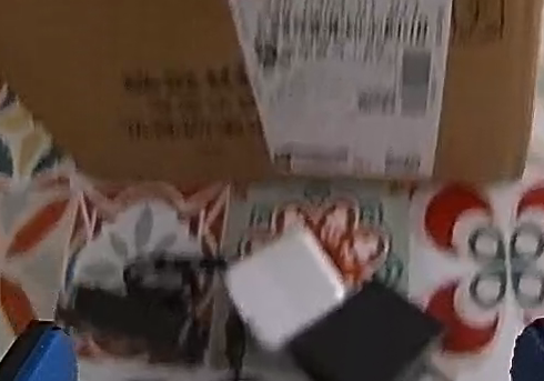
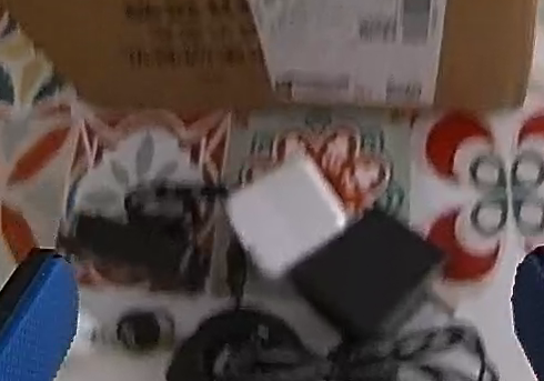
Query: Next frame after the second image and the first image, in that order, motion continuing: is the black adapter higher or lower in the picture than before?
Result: lower
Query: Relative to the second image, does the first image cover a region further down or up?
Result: up
